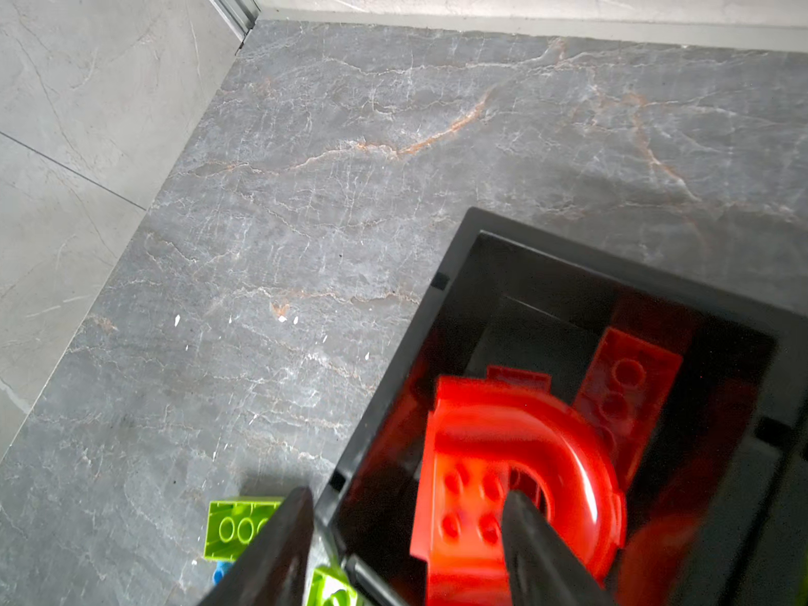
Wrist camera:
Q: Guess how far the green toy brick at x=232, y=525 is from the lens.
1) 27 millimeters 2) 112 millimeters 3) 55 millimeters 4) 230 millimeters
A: 4
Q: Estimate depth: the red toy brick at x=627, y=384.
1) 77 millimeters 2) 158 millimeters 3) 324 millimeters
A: 2
